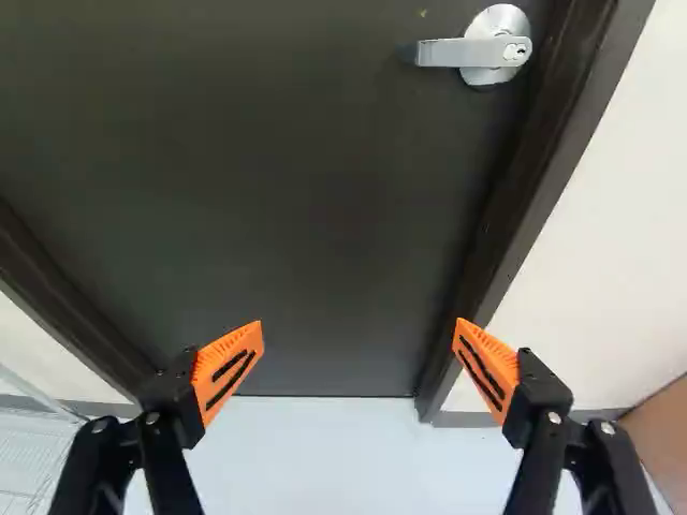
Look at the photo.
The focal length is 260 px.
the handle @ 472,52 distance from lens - 283 mm.
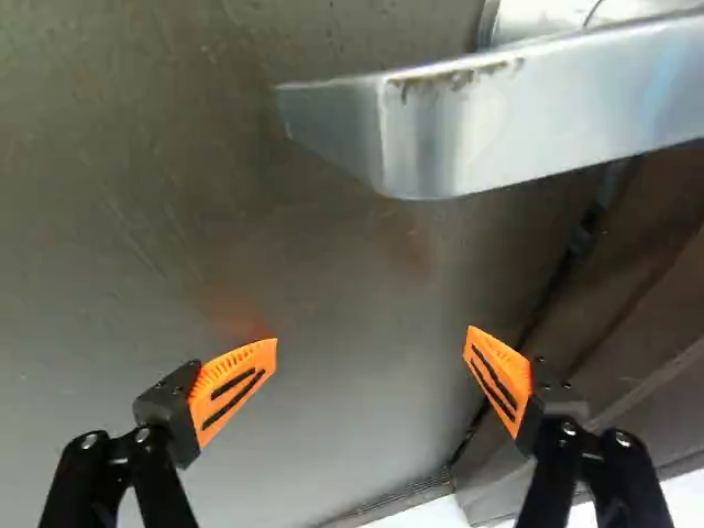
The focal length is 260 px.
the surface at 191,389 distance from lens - 119 mm.
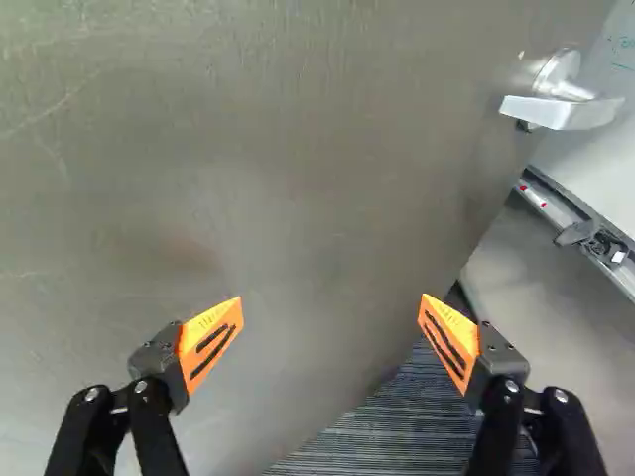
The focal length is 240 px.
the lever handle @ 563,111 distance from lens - 195 mm.
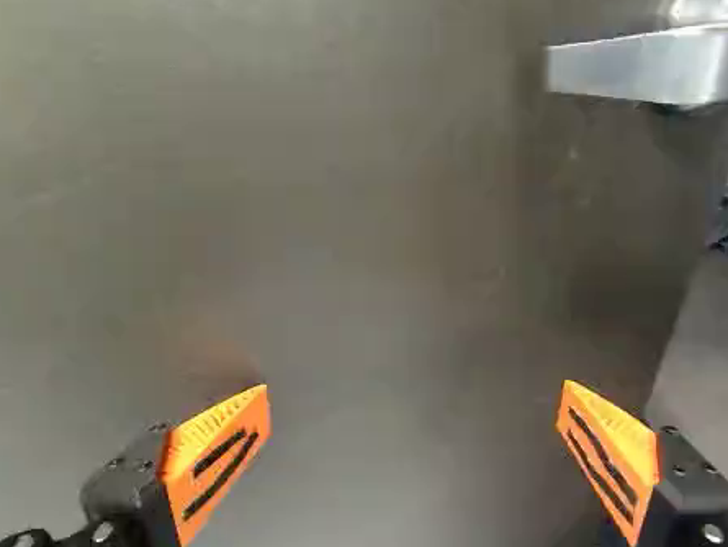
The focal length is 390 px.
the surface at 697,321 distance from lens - 881 mm.
